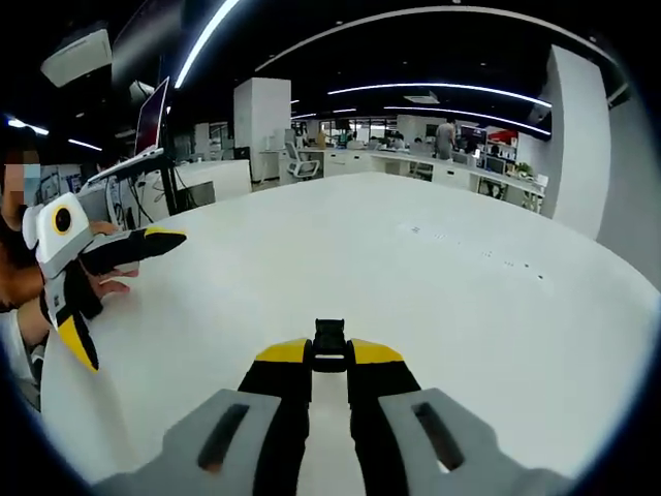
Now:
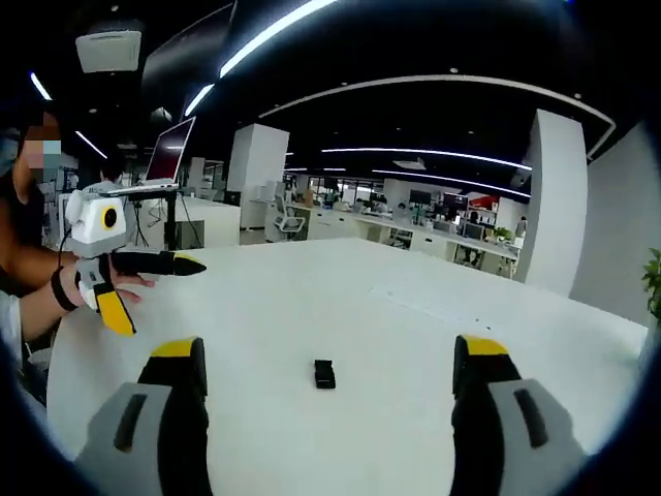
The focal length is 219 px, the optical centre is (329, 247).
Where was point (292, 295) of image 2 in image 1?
[289, 243]
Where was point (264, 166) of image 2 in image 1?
[270, 118]
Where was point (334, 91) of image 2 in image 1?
[329, 32]
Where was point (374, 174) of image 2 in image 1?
[386, 111]
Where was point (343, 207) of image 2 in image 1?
[357, 145]
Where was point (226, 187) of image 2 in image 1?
[234, 145]
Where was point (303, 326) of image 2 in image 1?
[296, 285]
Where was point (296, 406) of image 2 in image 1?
hidden
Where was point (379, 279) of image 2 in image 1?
[400, 214]
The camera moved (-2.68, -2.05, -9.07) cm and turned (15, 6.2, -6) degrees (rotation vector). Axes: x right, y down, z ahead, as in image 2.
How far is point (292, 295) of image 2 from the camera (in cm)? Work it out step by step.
Match in image 1: (289, 243)
Lens distortion: small
Without the rotation = (289, 243) rotated by (-15, -6.2, 6) degrees = (260, 296)
Parallax in x = 260 - 292 = -32 px
Pixels from centre = 260 - 329 = -69 px
Depth = (focal length * move right - pixels from centre * move ahead) / parallax = (219 * (-2.68) - (-69) * (-9.07)) / (-32) = (-586.92 - 625.83) / (-32) = -1212.75 / (-32) = 37.9 cm
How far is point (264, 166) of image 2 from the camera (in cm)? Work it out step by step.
Match in image 1: (270, 118)
Lens distortion: too large to triangulate
Depth by eye ~ 444.7 cm
